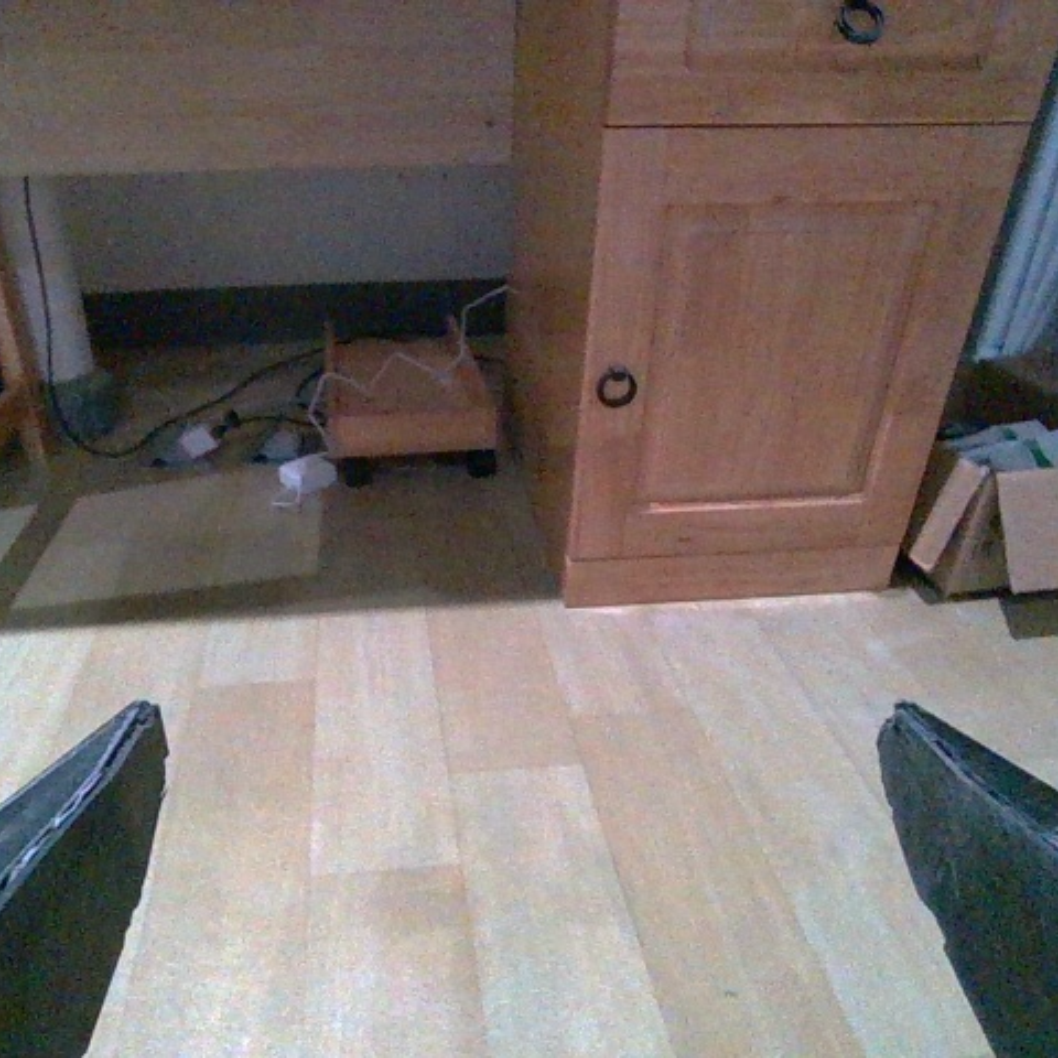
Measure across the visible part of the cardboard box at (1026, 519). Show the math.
True size ≈ 13.5 cm
Edge pixels: (1026, 470), (1026, 591)
Size in the image = 591 - 470 = 121 px
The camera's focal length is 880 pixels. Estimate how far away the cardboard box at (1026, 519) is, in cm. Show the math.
Depth = focal length * true size / size in the image = 880 * 13.5 / 121 = 98.2 cm
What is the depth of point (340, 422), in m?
1.30
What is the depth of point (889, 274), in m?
0.88
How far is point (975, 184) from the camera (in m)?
0.84
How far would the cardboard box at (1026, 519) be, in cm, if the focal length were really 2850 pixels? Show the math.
Depth = focal length * true size / size in the image = 2850 * 13.5 / 121 = 318.0 cm
